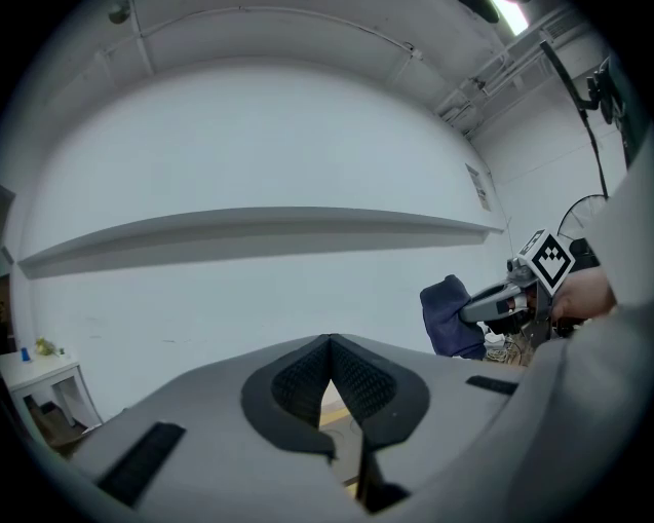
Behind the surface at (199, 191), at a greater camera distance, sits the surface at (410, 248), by 18.1 in.
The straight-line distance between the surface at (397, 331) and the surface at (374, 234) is 22.5 in.
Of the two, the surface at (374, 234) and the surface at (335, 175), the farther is the surface at (374, 234).
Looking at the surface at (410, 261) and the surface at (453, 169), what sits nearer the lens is the surface at (410, 261).
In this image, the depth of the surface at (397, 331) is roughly 31.5 in.
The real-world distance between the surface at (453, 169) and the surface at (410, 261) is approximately 42.7 in.
